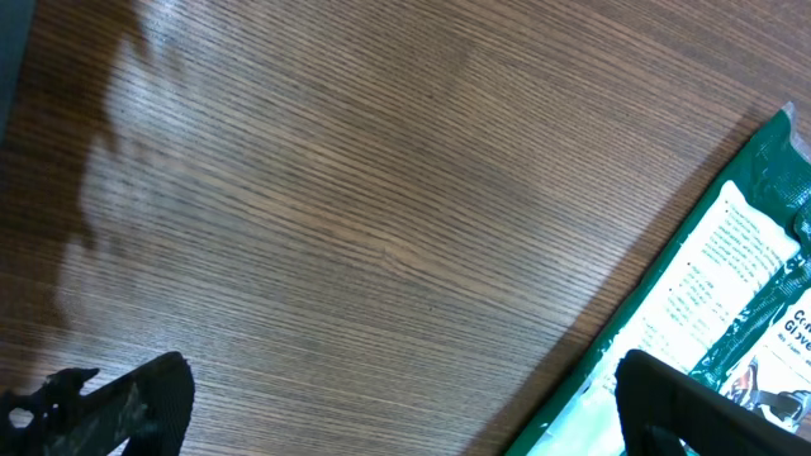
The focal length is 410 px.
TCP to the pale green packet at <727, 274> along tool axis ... 10.3 cm.
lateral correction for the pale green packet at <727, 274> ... Right.
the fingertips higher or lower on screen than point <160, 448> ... Higher.
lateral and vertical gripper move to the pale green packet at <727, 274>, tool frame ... Right: 16.1 cm, then down: 3.8 cm.
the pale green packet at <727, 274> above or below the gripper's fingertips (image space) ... Above.
